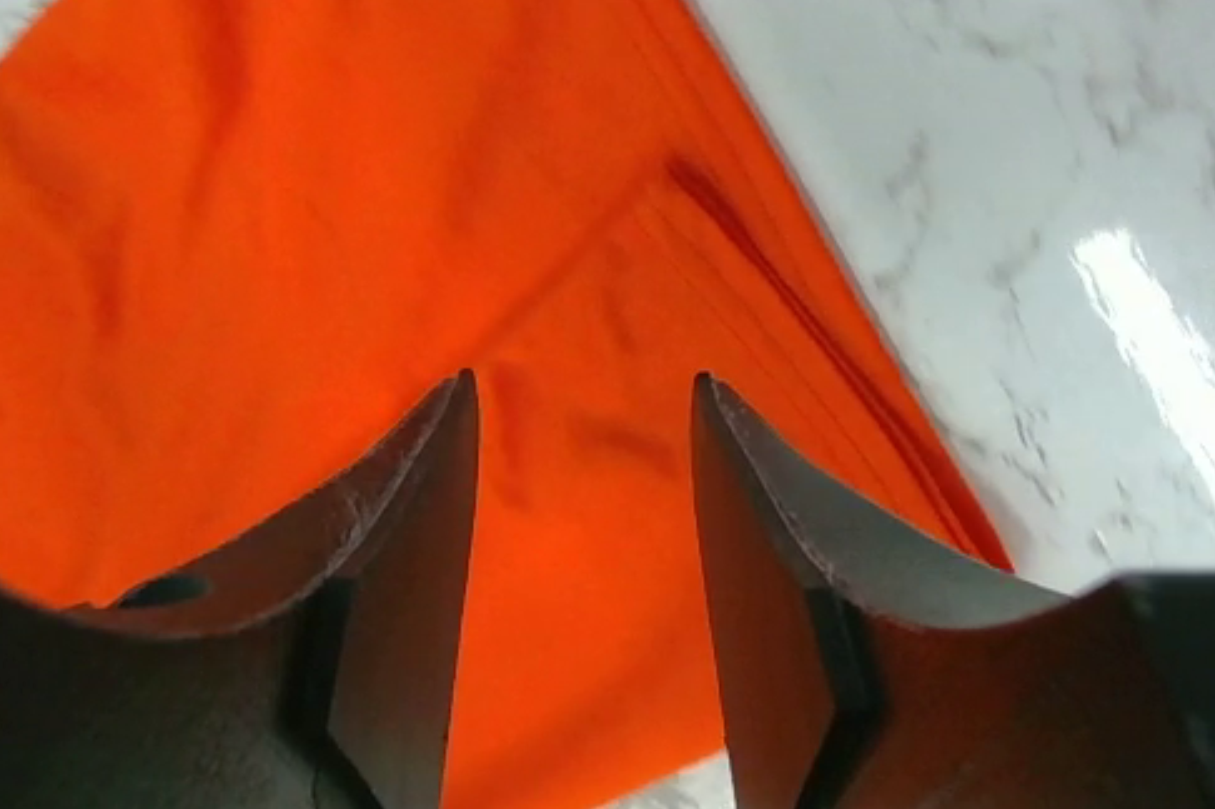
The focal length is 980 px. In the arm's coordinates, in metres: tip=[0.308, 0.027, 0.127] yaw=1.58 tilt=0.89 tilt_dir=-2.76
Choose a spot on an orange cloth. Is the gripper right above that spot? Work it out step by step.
Orange cloth: pixel (379, 118)
Where the gripper would land: (762, 329)
Offset right in the image ≈ -0.114 m
Offset up in the image ≈ 0.058 m
Image right, in the arm's axes = (cos(yaw), sin(yaw)) = (cos(1.58), sin(1.58)) = (-0.009, 1.000)
Image up, in the arm's axes = (-sin(yaw), cos(yaw)) = (-1.000, -0.009)
Move = offset right · image right + offset up · image up = -0.114 · (-0.009, 1.000) + 0.058 · (-1.000, -0.009) = (-0.057, -0.115) m
Goal = tip + move = (0.308, 0.027) + (-0.057, -0.115) = (0.251, -0.088) m
Length of the move = √((-0.057)² + (-0.115)²) = 0.128 m
Lined up (within 0.02 m)? 0.128 ≥ 0.02, so no
